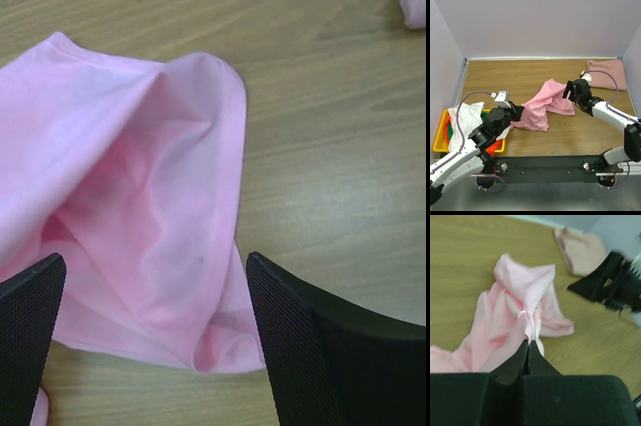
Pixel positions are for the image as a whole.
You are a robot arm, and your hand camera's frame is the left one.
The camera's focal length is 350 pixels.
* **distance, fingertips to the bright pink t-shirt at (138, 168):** 0.123 m.
